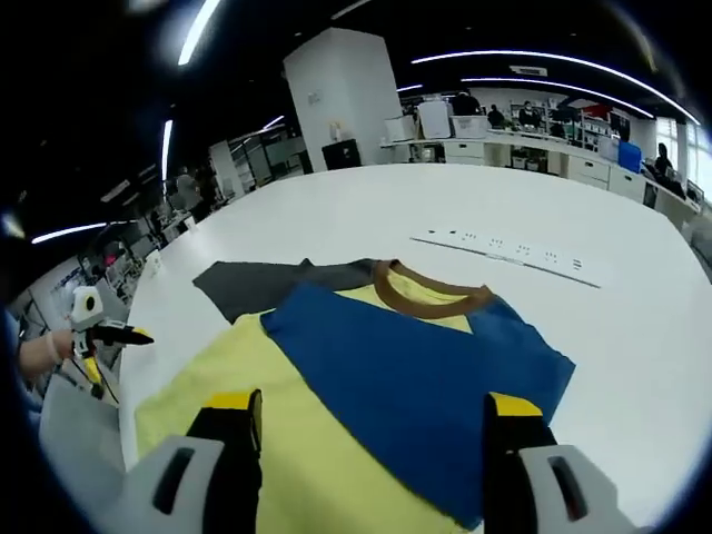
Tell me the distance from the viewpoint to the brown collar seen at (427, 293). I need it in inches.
About 9.6 inches.
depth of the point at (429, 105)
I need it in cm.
About 157.7 centimeters.
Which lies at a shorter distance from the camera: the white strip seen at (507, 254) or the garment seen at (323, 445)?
The garment.
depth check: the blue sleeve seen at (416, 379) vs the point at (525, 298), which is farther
The point at (525, 298).
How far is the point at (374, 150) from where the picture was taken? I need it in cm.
About 228.6 centimeters.
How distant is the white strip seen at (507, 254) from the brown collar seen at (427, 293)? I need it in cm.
About 13.8 centimeters.
